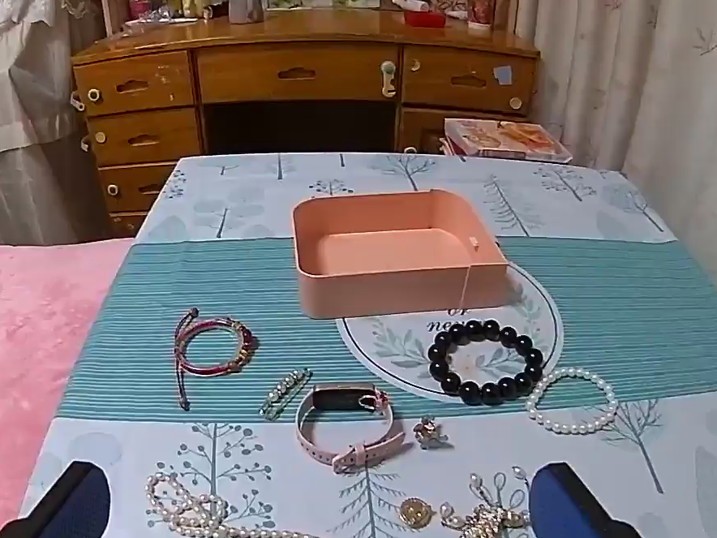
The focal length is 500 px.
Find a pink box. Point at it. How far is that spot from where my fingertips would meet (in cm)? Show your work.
Where the fingertips would meet: pixel (313, 457), depth ≈ 13.1 cm
Pink box: pixel (367, 254), depth ≈ 48.6 cm
Forward = object depth - fingertip depth = 48.6 - 13.1 = 35.5 cm
Right of the fingertips ≈ 5.3 cm
Down from the fingertips ≈ -10.6 cm
Total distance = √(forward² + right² + down²) = √(35.5² + 5.3² + (-10.6)²) = 37.4 cm
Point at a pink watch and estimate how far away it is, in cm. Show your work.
Position in the image: (327, 397)
Edge pixels: (327, 384), (365, 466)
Span in pixels = √((365 - 327)² + (466 - 384)²) = 90 px
Physical span ≈ 6.2 cm
Depth = focal length · physical span / span in pixels = 500 · 6.2 / 90 = 34.4 cm
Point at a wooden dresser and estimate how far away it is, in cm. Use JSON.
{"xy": [147, 92], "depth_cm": 112.0}
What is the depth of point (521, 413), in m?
0.34
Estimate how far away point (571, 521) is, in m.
0.09
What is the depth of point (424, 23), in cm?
111.5
